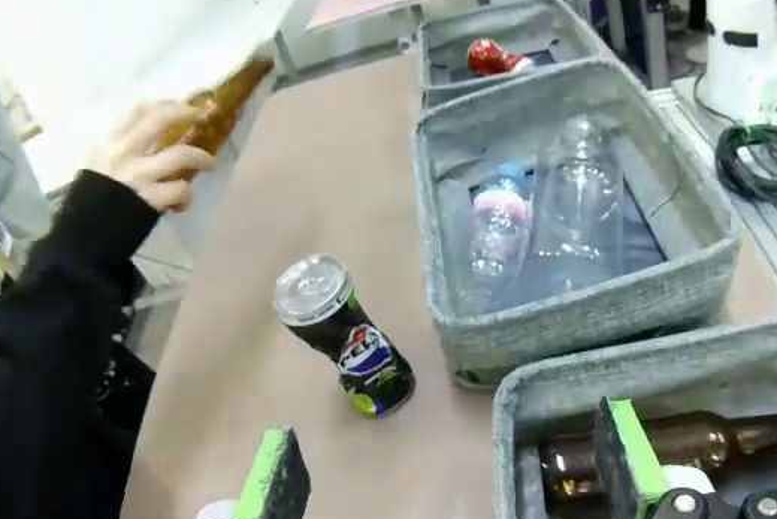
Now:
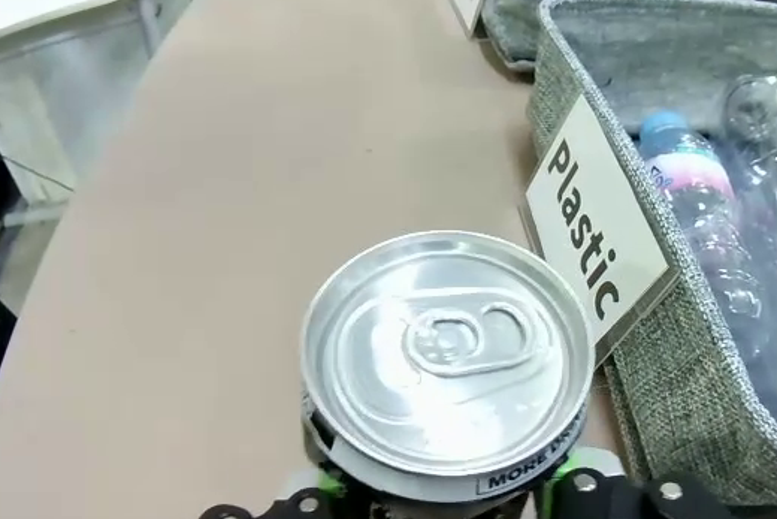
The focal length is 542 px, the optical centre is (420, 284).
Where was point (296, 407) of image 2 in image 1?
[303, 353]
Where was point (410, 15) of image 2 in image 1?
[388, 120]
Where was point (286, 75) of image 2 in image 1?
[309, 181]
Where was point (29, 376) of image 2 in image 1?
[177, 362]
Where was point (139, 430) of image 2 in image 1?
[233, 374]
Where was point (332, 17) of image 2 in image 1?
[339, 131]
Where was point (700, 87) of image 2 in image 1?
[550, 133]
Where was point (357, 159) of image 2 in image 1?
[344, 228]
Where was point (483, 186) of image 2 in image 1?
[409, 231]
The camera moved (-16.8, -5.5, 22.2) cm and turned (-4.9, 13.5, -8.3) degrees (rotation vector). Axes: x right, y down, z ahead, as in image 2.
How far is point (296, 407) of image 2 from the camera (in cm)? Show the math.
Match in image 1: (303, 353)
Lens distortion: small
With the camera's turn undone = (303, 353) rotated by (4.9, -13.5, 8.3) degrees = (155, 281)
Shift in x = 155 − 296 = -141 px
Pixels from centre = 155 − 420 = -265 px
Depth = (focal length × move right − pixels from centre × move ahead) ÷ shift = (542 × (-16.8) − (-265) × 22.2) ÷ (-141) = (-9105.6 − (-5883)) ÷ (-141) = -3222.6 ÷ (-141) = 22.9 cm
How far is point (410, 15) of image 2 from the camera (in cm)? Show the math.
Match in image 1: (388, 120)
Lens distortion: too large to triangulate
Estimated depth ≈ 48.1 cm
